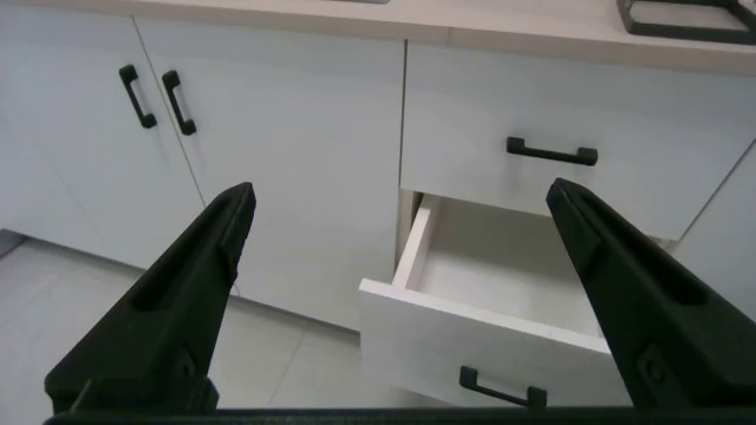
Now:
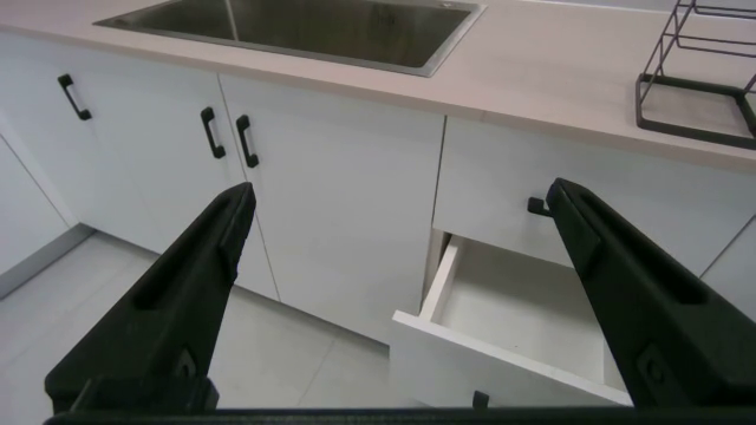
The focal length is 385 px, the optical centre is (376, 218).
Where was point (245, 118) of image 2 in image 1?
[173, 74]
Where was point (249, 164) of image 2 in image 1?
[185, 132]
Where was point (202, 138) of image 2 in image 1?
[126, 106]
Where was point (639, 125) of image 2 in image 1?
[628, 31]
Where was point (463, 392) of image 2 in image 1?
[449, 368]
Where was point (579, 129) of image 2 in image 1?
[561, 38]
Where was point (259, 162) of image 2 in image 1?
[196, 128]
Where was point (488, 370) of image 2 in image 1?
[476, 337]
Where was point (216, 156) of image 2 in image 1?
[145, 126]
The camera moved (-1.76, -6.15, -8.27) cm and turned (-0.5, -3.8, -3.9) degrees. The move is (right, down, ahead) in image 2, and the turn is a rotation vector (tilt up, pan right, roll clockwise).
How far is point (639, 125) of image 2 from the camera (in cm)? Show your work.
In image 1: (628, 31)
Lens distortion: small
With the camera's turn undone = (628, 31) rotated by (0.5, 3.8, 3.9) degrees = (681, 37)
Shift in y = 37 - 125 = -88 px
Pixels from centre = 37 - 218 = -181 px
Depth = (focal length · move down - pixels from centre · move ahead) / shift = (385 · (-6.15) - (-181) · (-8.27)) / (-88) = (-2367.75 - 1496.87) / (-88) = -3864.62 / (-88) = 43.9 cm
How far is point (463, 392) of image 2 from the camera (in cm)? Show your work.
In image 1: (449, 368)
Lens distortion: small
With the camera's turn undone = (449, 368) rotated by (0.5, 3.8, 3.9) degrees = (465, 372)
Shift in y = 372 - 392 = -20 px
Pixels from centre = 372 - 218 = 154 px
Depth = (focal length · move down - pixels from centre · move ahead) / shift = (385 · (-6.15) - 154 · (-8.27)) / (-20) = (-2367.75 - (-1273.58)) / (-20) = -1094.17 / (-20) = 54.7 cm
